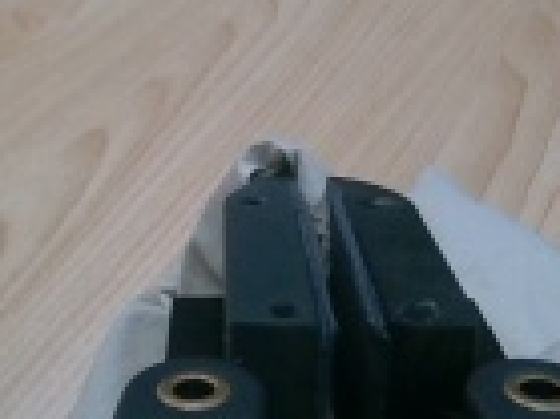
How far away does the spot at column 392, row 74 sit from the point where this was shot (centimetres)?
32.6
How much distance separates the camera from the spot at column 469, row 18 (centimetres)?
36.7
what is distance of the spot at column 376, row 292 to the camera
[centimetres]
8.2
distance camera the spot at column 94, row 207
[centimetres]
24.7
